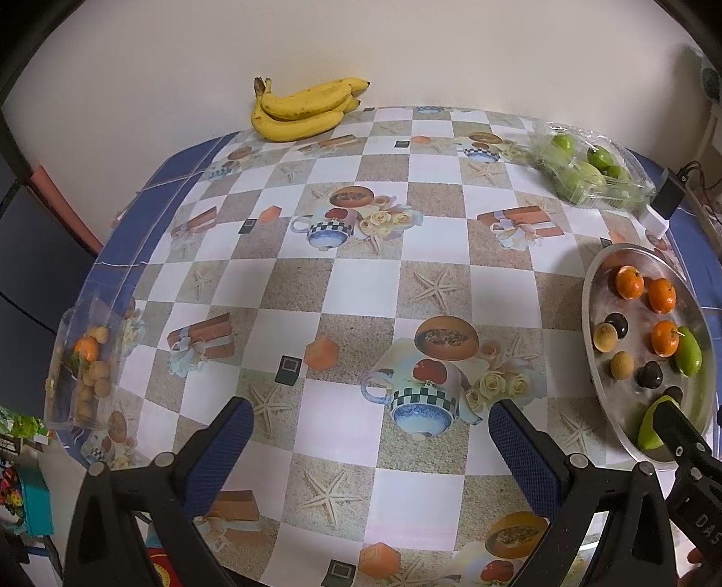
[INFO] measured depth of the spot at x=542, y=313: 21.8 cm
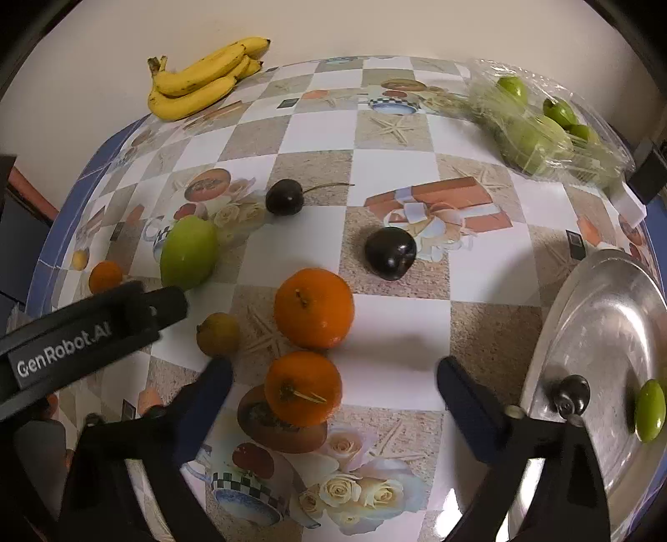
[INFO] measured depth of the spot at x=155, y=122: 31.4 cm
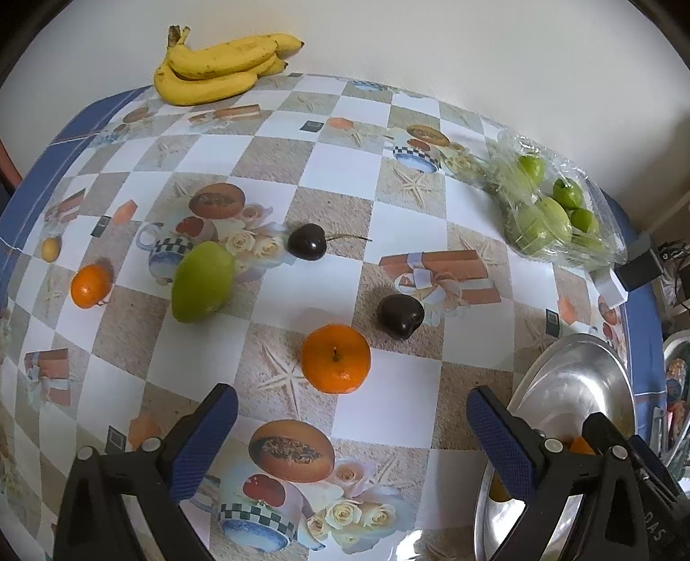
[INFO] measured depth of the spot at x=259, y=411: 15.0 cm
